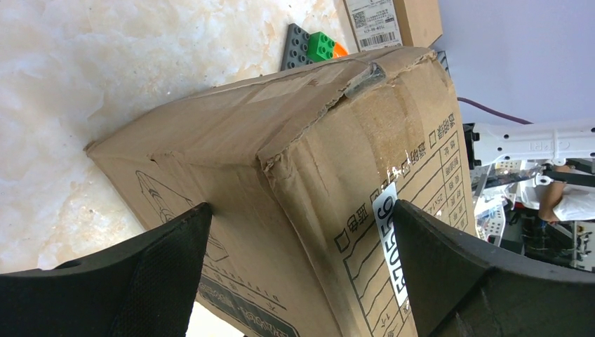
**Looking from the camera, how much further away is the point at <448, 66> than the point at <293, 121>?
A: 67 cm
B: 39 cm**
A: 67 cm

**From the camera, how far is the point at <518, 113>?
A: 75 cm
B: 35 cm**
A: 75 cm

**How much depth separates the point at <438, 259> from the point at <124, 44>?
A: 17 cm
B: 164 cm
C: 36 cm
D: 77 cm**
A: 17 cm

**From the camera, how far is the point at <148, 67>?
A: 41 cm
B: 28 cm**
B: 28 cm

**Next, the distance between the point at <213, 17> and the point at <448, 66>.
A: 180 cm
B: 110 cm
C: 294 cm
D: 67 cm**
D: 67 cm

**Give me the range from the camera to the point at <213, 17>.
A: 33 cm
B: 19 cm**
A: 33 cm

